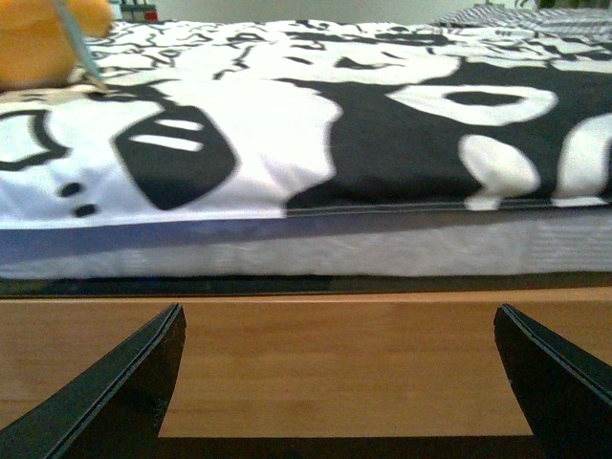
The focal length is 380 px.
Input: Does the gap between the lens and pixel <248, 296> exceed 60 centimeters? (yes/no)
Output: No
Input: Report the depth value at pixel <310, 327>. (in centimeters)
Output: 24.3 centimeters
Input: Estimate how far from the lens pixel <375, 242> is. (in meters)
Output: 0.239 meters
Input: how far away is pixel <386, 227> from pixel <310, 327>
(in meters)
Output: 0.080 meters
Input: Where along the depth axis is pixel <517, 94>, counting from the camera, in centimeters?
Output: 27.9 centimeters
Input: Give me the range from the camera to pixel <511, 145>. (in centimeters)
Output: 22.9 centimeters
